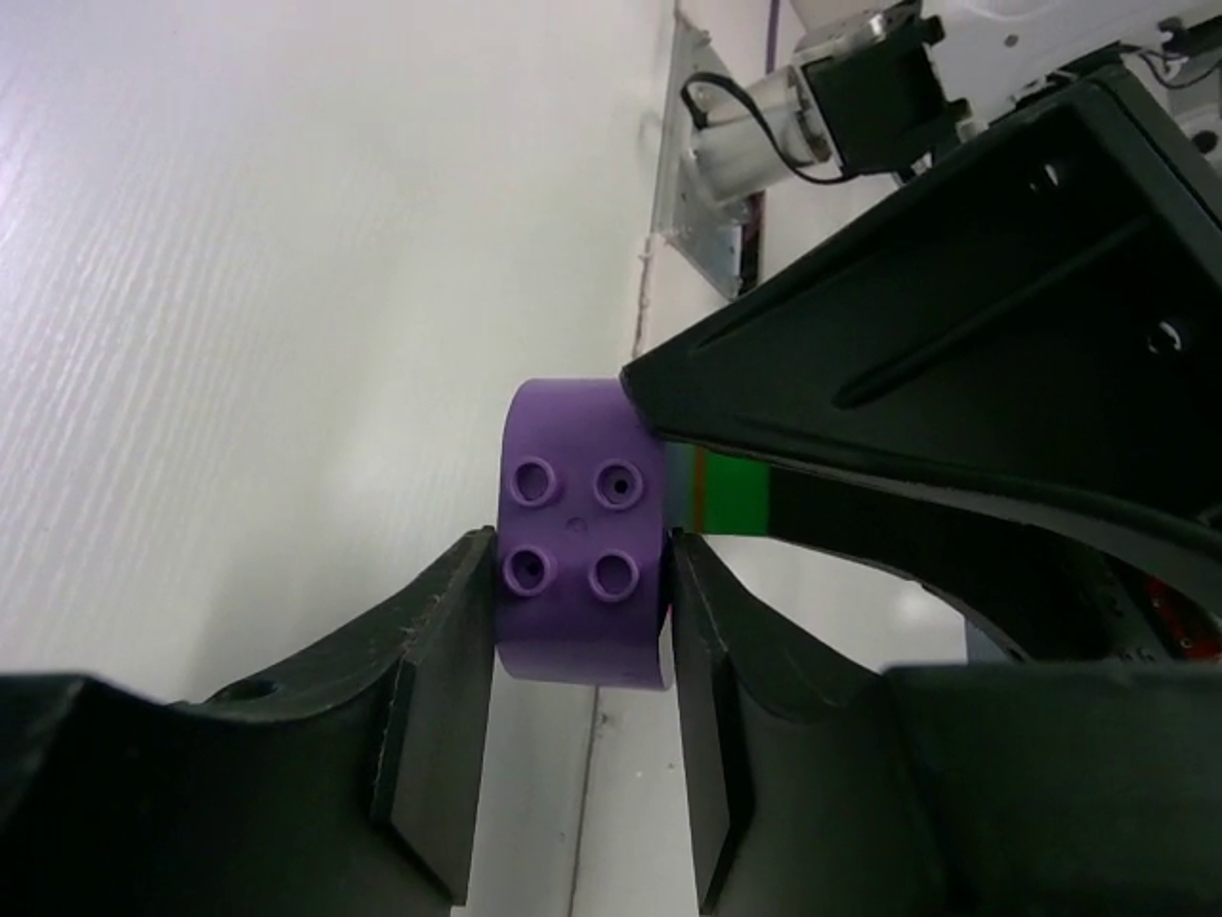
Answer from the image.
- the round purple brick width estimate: 31 millimeters
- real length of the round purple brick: 59 millimeters
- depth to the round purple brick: 141 millimeters
